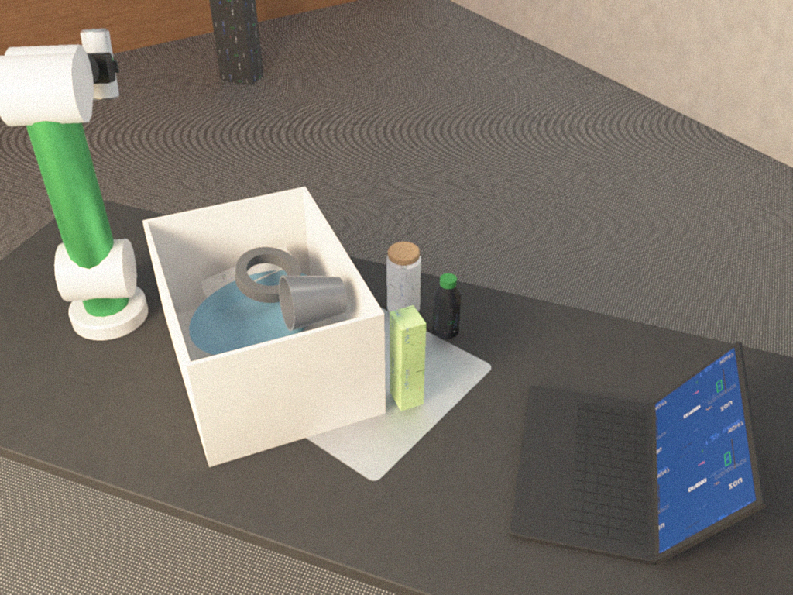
Relative to the camera, the box @ <406, 357> sits at a depth of 1.29 m.
Of the point at <640, 475> and the bottle @ <447, 307>, the camera is closer to the point at <640, 475>.
In the real scene, the point at <652, 417> and the bottle @ <447, 307> are separated by 0.40 m, point to point.
In this image, the depth of the cup @ <310, 299> is roughly 1.26 m.
The 3D distance between the box @ <406, 357> and the point at <639, 68> comes to 3.16 m.
Measured from the camera, the point at <290, 142> is 3.61 m away.
